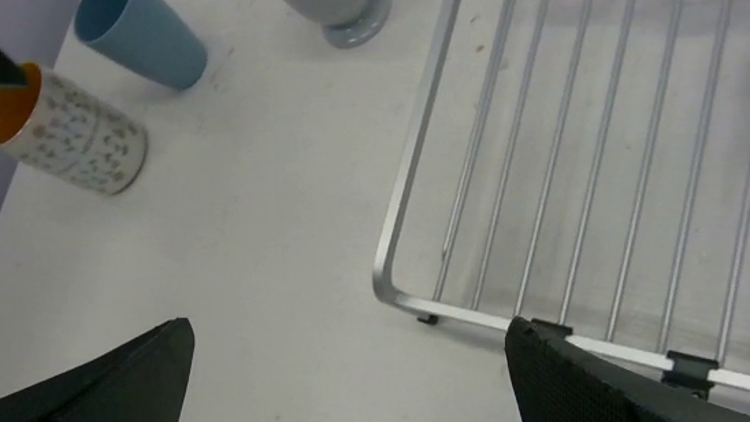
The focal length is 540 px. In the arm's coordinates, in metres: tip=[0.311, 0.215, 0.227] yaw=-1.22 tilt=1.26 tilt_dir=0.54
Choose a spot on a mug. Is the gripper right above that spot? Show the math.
Mug: pixel (48, 125)
Spot straight below the gripper: (525, 386)
Gap right in the image ≈ -0.352 m
Gap up in the image ≈ 0.223 m
Image right, in the arm's axes = (cos(yaw), sin(yaw)) = (cos(-1.22), sin(-1.22)) = (0.344, -0.939)
Image up, in the arm's axes = (-sin(yaw), cos(yaw)) = (0.939, 0.344)
Move = gap right × image right + gap up × image up = -0.352 × (0.344, -0.939) + 0.223 × (0.939, 0.344) = (0.088, 0.407) m
Goal = tip + move = (0.311, 0.215) + (0.088, 0.407) = (0.399, 0.622) m
Length of the move = √(0.088² + 0.407²) = 0.416 m
Lined up (within 0.02 m)? 0.416 ≥ 0.02, so no
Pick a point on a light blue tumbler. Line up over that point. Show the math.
Light blue tumbler: pixel (125, 22)
Spot straight below the gripper: (525, 386)
Gap right in the image ≈ -0.272 m
Gap up in the image ≈ 0.300 m
Image right, in the arm's axes = (cos(yaw), sin(yaw)) = (cos(-1.22), sin(-1.22)) = (0.344, -0.939)
Image up, in the arm's axes = (-sin(yaw), cos(yaw)) = (0.939, 0.344)
Move = gap right × image right + gap up × image up = -0.272 × (0.344, -0.939) + 0.300 × (0.939, 0.344) = (0.188, 0.359) m
Goal = tip + move = (0.311, 0.215) + (0.188, 0.359) = (0.499, 0.574) m
Length of the move = √(0.188² + 0.359²) = 0.405 m
Lined up to begin with (within 0.02 m)? 0.405 ≥ 0.02, so no
